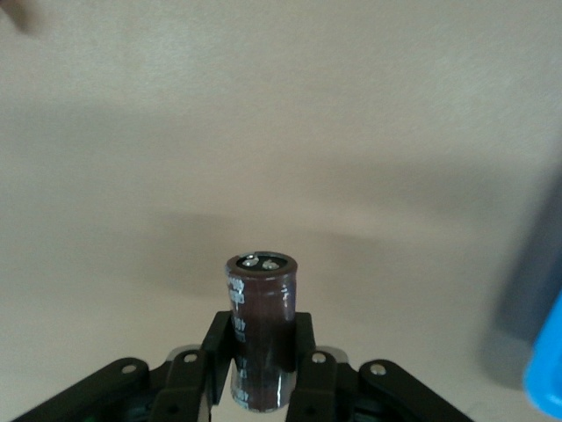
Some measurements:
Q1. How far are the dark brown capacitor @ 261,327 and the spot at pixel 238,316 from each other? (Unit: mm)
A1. About 10 mm, straight-line.

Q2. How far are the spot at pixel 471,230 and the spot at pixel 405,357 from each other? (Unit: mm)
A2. About 109 mm, straight-line.

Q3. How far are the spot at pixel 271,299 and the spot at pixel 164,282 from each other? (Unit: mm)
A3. About 151 mm, straight-line.

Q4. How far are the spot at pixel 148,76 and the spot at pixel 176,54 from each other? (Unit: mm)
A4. About 23 mm, straight-line.

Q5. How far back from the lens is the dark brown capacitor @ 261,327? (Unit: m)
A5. 0.130 m or so.

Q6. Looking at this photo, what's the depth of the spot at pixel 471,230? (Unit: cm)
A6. Depth: 22.7 cm.

